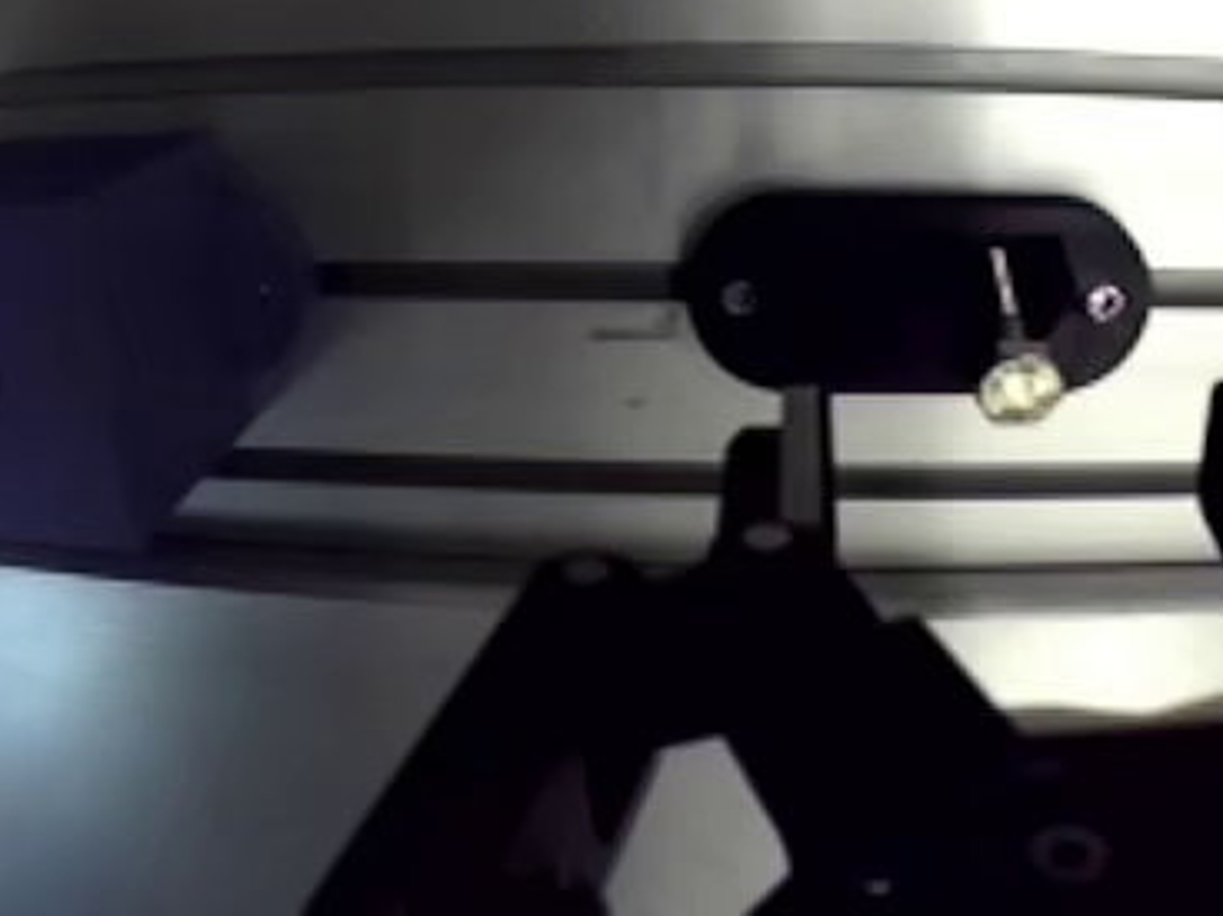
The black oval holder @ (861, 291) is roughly 1.7 inches across.
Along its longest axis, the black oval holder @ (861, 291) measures 4.1 inches.
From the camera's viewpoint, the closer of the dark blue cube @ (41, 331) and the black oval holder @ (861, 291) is the dark blue cube.
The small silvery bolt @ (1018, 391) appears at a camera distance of 9.7 inches.
